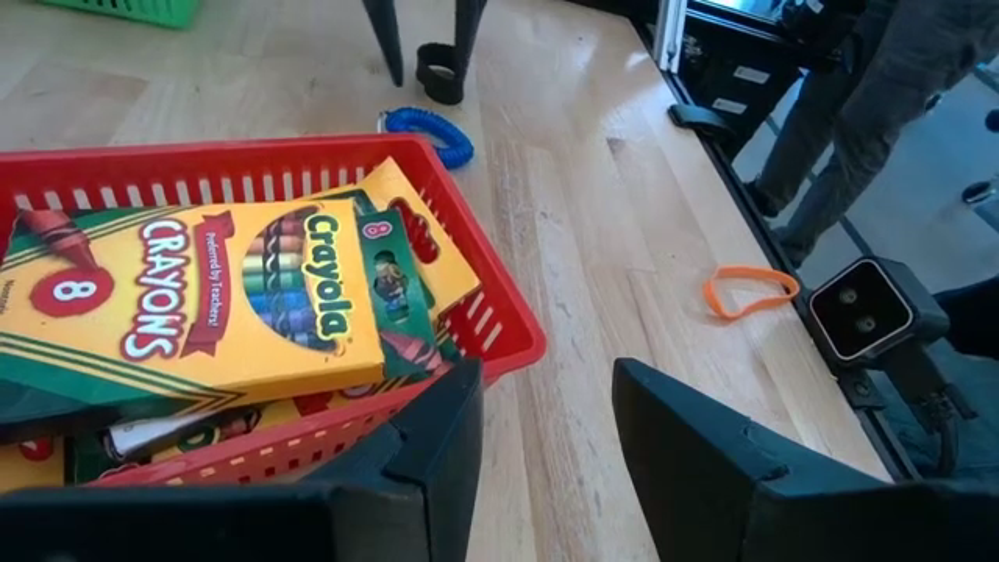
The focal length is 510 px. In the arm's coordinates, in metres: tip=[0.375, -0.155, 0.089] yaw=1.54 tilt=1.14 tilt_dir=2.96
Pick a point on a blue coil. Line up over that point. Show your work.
Blue coil: at (411, 119)
Going straight down, the gripper lands at: (452, 518)
Offset right in the image ≈ -0.047 m
Offset up in the image ≈ 0.216 m
Image right, in the arm's axes = (cos(yaw), sin(yaw)) = (cos(1.54), sin(1.54)) = (0.031, 1.000)
Image up, in the arm's axes = (-sin(yaw), cos(yaw)) = (-1.000, 0.031)
Move = offset right × image right + offset up × image up = -0.047 × (0.031, 1.000) + 0.216 × (-1.000, 0.031) = (-0.217, -0.040) m
Target = tip + move = (0.375, -0.155) + (-0.217, -0.040) = (0.158, -0.195) m
Distance to move = √((-0.217)² + (-0.040)²) = 0.221 m
Lined up before the move (within 0.02 m)? 0.221 ≥ 0.02, so no
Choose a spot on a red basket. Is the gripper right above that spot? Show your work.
Red basket: at (255, 170)
Going straight down, the gripper lands at: (452, 518)
Offset right in the image ≈ -0.093 m
Offset up in the image ≈ 0.094 m
Image right, in the arm's axes = (cos(yaw), sin(yaw)) = (cos(1.54), sin(1.54)) = (0.031, 1.000)
Image up, in the arm's axes = (-sin(yaw), cos(yaw)) = (-1.000, 0.031)
Move = offset right × image right + offset up × image up = -0.093 × (0.031, 1.000) + 0.094 × (-1.000, 0.031) = (-0.097, -0.090) m
Target = tip + move = (0.375, -0.155) + (-0.097, -0.090) = (0.278, -0.245) m
Distance to move = √((-0.097)² + (-0.090)²) = 0.132 m
Lined up (within 0.02 m)? 0.132 ≥ 0.02, so no
